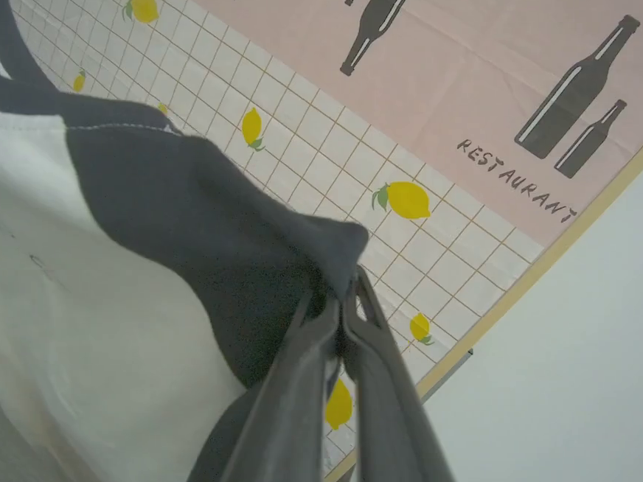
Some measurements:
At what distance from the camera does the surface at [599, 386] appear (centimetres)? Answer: 64.9 centimetres, roughly.
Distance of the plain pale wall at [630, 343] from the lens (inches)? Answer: That's 24.4 inches.
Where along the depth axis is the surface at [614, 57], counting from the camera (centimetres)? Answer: 41.6 centimetres or so.
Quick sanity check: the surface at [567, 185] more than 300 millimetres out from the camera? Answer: Yep.
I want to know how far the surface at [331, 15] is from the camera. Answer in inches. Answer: It's about 21.1 inches away.
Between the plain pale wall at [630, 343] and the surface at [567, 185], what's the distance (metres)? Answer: Roughly 0.377 metres in a straight line.
